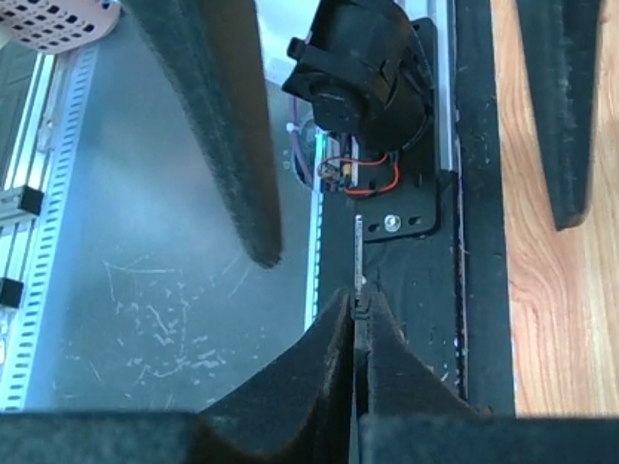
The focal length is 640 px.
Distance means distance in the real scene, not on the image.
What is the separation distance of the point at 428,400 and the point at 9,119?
3.030 ft

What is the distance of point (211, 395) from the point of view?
0.549 metres

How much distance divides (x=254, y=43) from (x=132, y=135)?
2.021 ft

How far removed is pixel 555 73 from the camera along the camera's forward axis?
0.111 m

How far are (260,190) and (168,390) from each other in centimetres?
48.4

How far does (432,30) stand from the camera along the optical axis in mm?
544

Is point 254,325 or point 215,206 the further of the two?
point 215,206

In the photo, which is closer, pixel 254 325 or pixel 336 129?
pixel 336 129

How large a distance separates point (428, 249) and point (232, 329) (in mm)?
188

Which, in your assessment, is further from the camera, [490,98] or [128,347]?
[128,347]

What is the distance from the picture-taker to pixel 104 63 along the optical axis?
0.812m

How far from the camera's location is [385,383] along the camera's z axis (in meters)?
0.089

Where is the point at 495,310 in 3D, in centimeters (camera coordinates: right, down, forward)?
(13.2, 5.6, 44.3)

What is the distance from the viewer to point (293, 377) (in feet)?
0.308

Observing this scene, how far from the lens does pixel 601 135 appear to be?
1.420ft

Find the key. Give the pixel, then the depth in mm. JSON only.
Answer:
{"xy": [358, 264], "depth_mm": 508}

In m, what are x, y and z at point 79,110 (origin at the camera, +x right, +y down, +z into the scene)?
(-0.275, -0.147, 0.805)

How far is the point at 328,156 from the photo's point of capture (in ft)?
1.823
